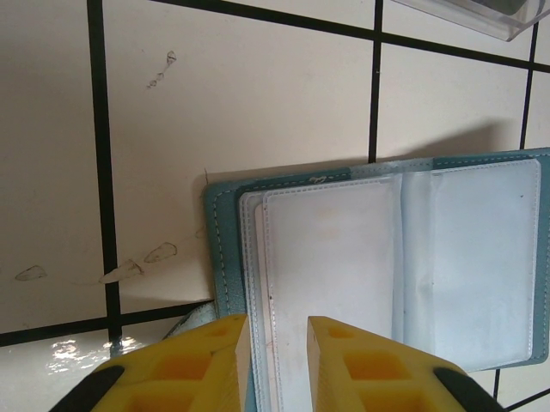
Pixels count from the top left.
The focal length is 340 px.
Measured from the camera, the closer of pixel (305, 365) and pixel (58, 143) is pixel (58, 143).
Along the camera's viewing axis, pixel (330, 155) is 13.2 centimetres out.
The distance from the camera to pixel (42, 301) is 9.9 centimetres.
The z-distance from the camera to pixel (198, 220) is 11.5 centimetres.
